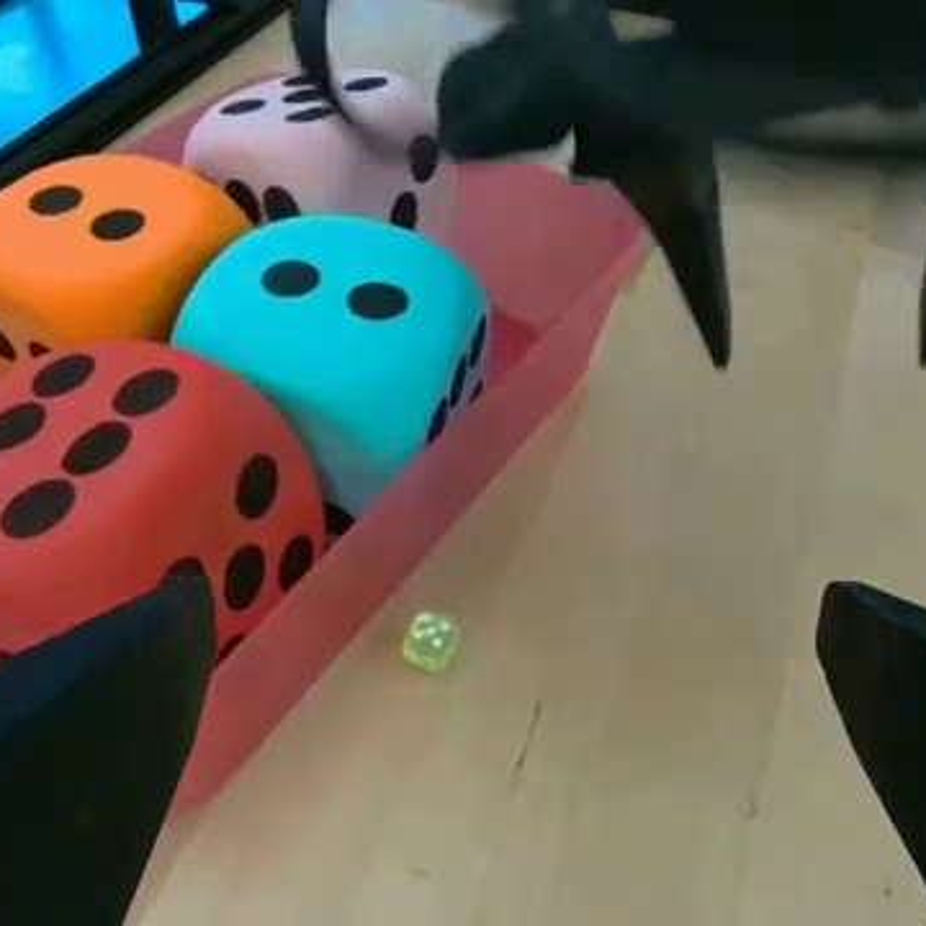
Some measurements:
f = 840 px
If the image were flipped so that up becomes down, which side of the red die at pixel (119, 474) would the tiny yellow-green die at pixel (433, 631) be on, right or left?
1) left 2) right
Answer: 2) right
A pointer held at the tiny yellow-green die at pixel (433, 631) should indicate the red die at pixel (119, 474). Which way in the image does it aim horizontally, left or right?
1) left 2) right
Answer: 1) left
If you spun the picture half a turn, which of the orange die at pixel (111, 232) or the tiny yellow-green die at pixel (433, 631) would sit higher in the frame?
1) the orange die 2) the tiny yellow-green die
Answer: 2) the tiny yellow-green die
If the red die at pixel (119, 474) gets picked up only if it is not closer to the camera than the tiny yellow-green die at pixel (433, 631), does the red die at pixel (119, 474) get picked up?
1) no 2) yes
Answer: 1) no
